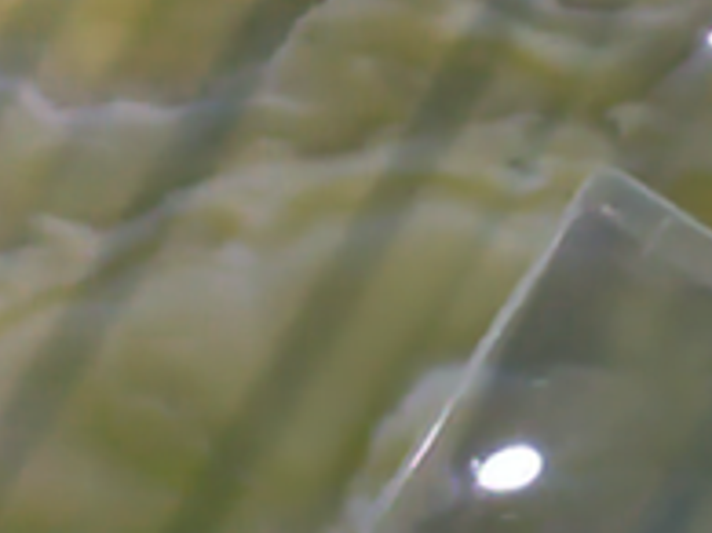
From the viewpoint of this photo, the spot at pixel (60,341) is 32.5 cm away.
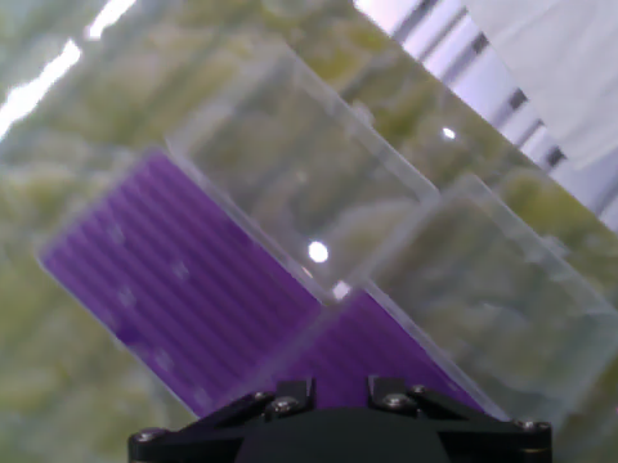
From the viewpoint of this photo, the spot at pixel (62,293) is 33.0 cm away.
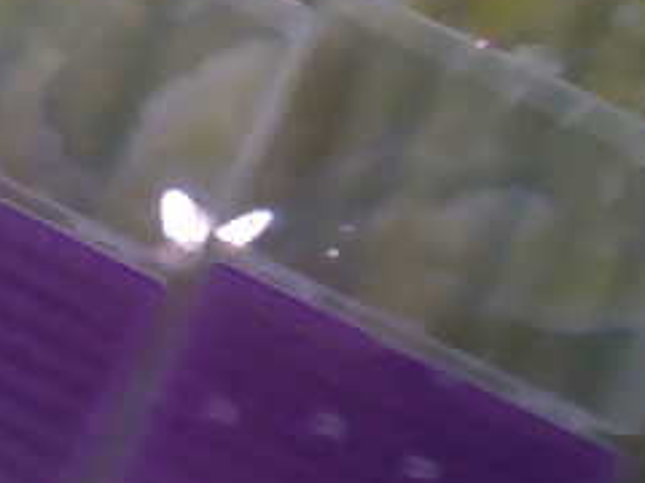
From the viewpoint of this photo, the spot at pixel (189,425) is 32.2 cm away.
